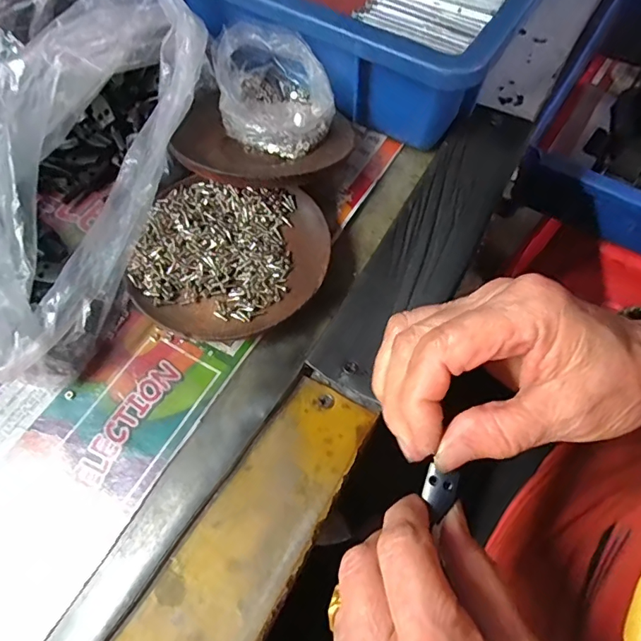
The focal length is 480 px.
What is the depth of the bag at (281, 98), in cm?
31.2
